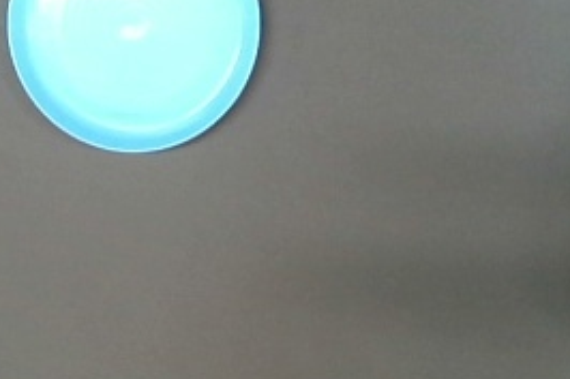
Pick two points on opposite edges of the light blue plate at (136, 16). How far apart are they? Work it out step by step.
Actual size ≈ 18.4 cm
Opposite edges: (9, 23), (260, 23)
Size in the image = 260 - 9 = 251 px
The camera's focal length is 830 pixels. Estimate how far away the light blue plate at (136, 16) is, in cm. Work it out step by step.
Depth = focal length · actual size / size in the image = 830 · 18.4 / 251 = 60.8 cm
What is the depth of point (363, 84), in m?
0.615
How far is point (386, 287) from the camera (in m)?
0.634
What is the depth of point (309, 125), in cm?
62.2
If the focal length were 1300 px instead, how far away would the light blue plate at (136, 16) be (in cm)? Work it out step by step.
Depth = focal length · actual size / size in the image = 1300 · 18.4 / 251 = 95.3 cm
